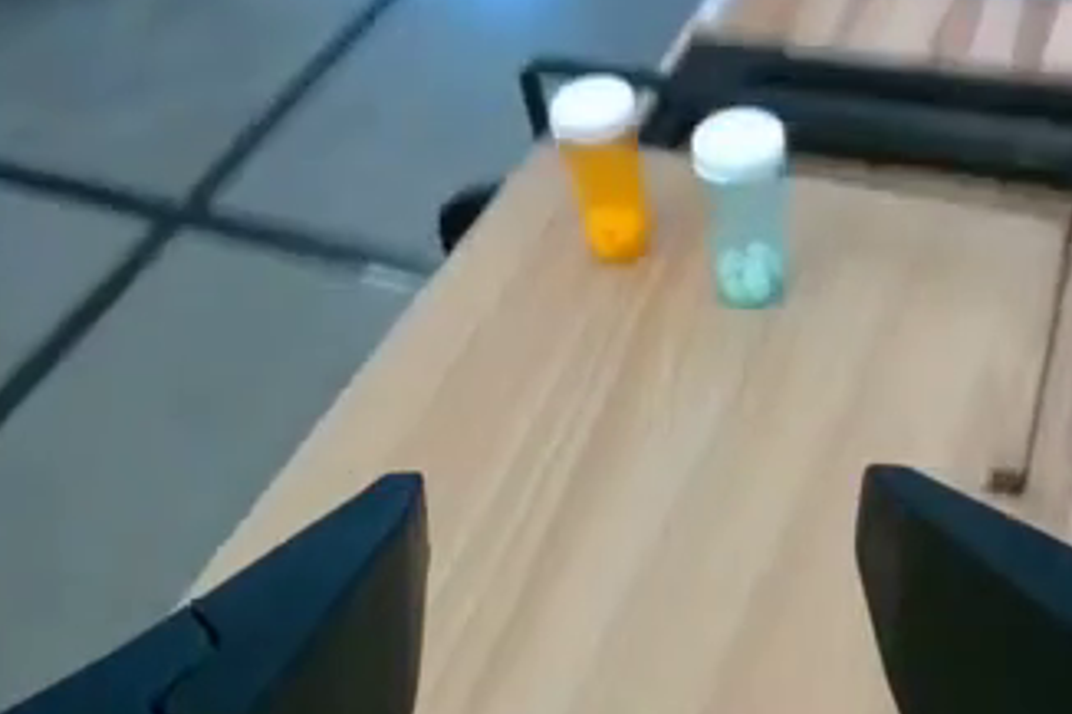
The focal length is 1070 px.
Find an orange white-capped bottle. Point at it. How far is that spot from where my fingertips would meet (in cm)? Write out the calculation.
Where the fingertips would meet: at (642, 519), depth: about 11.0 cm
Orange white-capped bottle: at (593, 103), depth: about 33.1 cm
Forward = object depth - fingertip depth = 33.1 - 11.0 = 22.1 cm
Right of the fingertips: about 0.5 cm
Down from the fingertips: about -9.0 cm
Total distance = sqrt(forward^2 + right^2 + down^2) = sqrt(22.1^2 + 0.5^2 + (-9.0)^2) = 23.9 cm
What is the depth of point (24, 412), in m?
1.840
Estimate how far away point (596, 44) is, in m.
2.237
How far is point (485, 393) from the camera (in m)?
0.342
